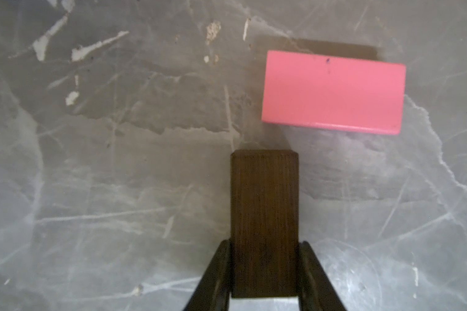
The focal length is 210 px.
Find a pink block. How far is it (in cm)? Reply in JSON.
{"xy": [324, 92], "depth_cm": 8.7}
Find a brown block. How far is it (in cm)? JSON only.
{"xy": [264, 171], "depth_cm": 8.8}
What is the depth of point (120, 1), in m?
0.098
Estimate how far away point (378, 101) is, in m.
0.087
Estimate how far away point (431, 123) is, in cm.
10.1
